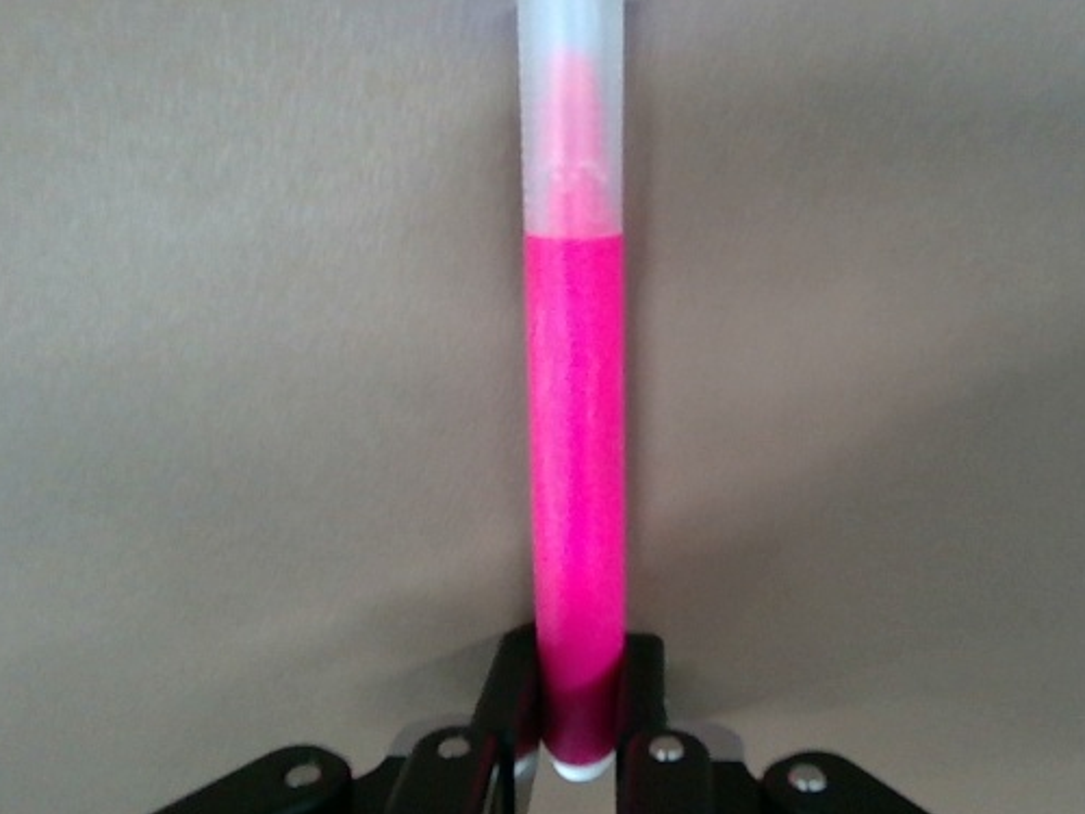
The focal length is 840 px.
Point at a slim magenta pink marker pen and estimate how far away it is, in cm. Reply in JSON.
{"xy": [571, 20], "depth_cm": 11.1}
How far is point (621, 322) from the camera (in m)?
0.13
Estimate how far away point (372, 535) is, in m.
0.15
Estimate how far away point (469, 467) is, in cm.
14.3
